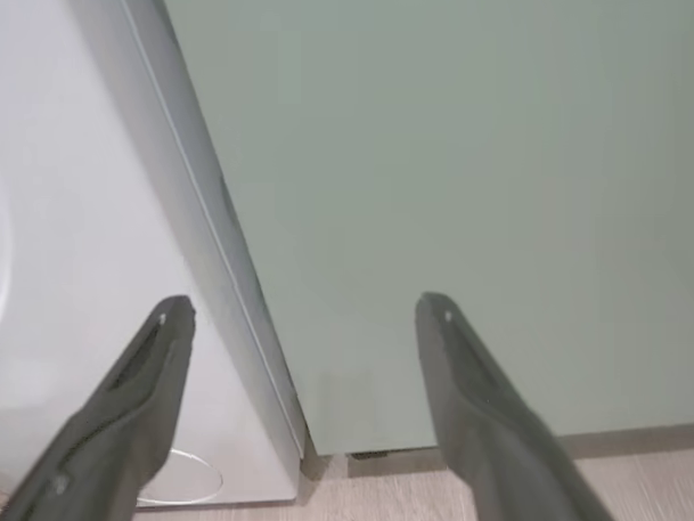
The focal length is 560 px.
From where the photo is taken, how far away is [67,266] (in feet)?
1.055

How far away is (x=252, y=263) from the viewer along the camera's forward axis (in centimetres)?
36.6

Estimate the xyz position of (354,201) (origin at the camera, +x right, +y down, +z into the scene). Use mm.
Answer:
(4, -33, 316)

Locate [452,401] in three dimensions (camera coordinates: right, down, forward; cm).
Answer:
(1.7, 2.2, 8.9)

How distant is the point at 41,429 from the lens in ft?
1.442

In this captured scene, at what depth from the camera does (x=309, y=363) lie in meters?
0.407

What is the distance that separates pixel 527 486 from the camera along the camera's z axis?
7.1 centimetres

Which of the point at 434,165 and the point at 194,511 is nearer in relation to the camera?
the point at 434,165

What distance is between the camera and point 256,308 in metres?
0.383

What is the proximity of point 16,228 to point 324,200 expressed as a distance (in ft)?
0.577

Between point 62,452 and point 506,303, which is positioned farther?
point 506,303

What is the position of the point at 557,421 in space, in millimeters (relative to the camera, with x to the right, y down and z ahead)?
(172, 132, 467)

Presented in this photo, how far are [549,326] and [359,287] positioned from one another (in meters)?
0.136

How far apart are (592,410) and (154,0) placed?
427mm

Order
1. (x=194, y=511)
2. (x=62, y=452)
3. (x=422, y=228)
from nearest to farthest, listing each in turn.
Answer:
(x=62, y=452) < (x=422, y=228) < (x=194, y=511)

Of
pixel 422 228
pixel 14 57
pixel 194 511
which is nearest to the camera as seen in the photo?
pixel 14 57

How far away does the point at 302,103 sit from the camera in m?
0.277

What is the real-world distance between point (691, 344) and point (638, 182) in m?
0.161

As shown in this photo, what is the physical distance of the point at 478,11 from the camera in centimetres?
25.3

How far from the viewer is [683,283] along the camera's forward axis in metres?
0.370

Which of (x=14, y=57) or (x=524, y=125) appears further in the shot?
(x=524, y=125)

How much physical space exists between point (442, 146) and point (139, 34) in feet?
0.523

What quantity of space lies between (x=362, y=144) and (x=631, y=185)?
0.151 metres
